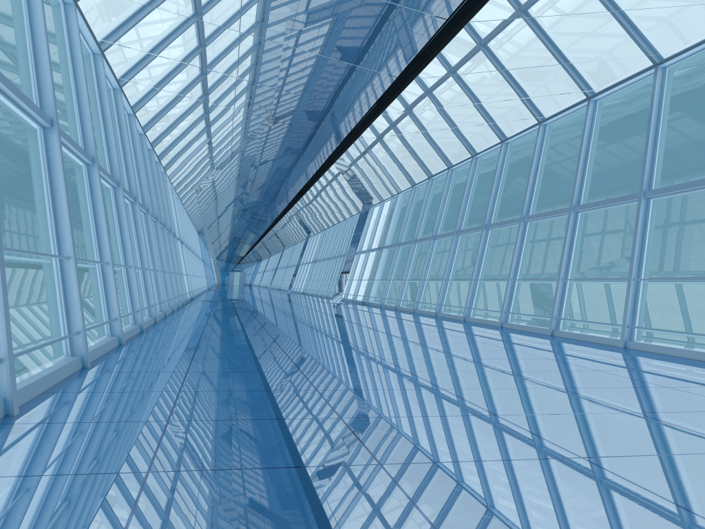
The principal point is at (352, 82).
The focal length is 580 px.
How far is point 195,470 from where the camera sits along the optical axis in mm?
2498

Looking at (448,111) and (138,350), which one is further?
(448,111)

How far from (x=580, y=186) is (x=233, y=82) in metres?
6.88

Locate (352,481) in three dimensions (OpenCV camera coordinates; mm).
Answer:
(-1, 1643, 2402)

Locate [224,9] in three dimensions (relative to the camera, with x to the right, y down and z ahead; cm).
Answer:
(-164, -93, 746)

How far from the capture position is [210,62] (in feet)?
30.9

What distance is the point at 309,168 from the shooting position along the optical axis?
15.3 meters

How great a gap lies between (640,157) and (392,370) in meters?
43.1

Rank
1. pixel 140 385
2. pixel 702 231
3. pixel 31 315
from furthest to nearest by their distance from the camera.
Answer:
1. pixel 702 231
2. pixel 31 315
3. pixel 140 385

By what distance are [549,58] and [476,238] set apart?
2773 cm

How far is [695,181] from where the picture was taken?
27.1ft

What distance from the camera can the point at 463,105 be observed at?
1052cm

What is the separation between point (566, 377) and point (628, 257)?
3834 centimetres

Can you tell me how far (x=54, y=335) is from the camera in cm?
1710

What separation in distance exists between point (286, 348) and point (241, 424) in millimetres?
4107

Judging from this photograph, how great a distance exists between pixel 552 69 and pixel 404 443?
708 centimetres

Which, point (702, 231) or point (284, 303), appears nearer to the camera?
point (284, 303)

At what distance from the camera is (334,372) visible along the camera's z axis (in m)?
5.34

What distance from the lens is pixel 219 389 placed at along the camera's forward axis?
171 inches

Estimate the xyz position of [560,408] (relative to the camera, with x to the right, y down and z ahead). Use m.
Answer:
(1.42, 2.22, 3.98)

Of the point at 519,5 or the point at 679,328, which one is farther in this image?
the point at 679,328

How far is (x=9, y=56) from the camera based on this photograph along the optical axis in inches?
1185

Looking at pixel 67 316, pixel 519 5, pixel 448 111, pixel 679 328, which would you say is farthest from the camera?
pixel 679 328
